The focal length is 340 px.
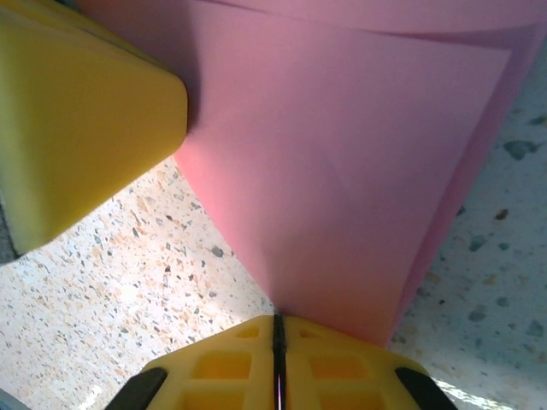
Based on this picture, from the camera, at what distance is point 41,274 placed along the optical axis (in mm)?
146

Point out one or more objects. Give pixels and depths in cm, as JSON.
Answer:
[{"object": "sheet", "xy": [342, 154], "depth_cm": 6.5}]

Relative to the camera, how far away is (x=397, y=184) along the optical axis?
0.063 metres

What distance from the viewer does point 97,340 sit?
5.81 inches

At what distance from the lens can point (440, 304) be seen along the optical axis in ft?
0.231

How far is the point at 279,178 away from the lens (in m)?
0.074

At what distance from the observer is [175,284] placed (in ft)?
0.350

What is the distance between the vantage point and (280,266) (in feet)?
0.274

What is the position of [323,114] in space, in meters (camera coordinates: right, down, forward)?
(0.009, -0.018, 0.064)

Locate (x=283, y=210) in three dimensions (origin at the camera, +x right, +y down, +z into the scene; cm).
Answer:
(0.2, 0.0, 7.7)

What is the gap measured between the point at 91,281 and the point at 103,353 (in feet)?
0.142

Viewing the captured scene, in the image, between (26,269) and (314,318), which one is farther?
(26,269)

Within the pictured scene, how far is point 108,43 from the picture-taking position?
0.063 m

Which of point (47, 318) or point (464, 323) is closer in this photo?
point (464, 323)

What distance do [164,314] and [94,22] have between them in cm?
8.9

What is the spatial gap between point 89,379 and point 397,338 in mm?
165

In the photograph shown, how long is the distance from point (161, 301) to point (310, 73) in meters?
0.090
